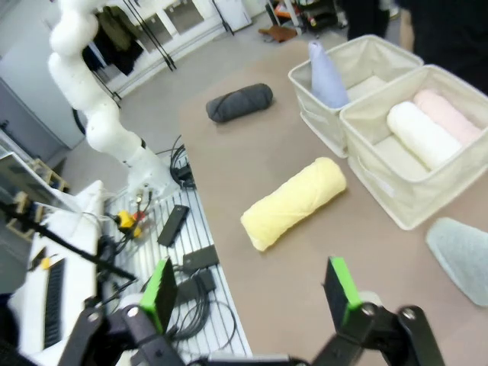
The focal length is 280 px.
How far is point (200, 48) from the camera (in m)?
3.915
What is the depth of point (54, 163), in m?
4.143
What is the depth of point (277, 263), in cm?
53.0
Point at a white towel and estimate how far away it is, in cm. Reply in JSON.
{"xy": [428, 140], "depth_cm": 44.1}
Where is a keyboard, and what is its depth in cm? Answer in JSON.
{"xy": [56, 270], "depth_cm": 93.9}
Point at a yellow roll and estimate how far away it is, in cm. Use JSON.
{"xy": [309, 190], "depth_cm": 51.5}
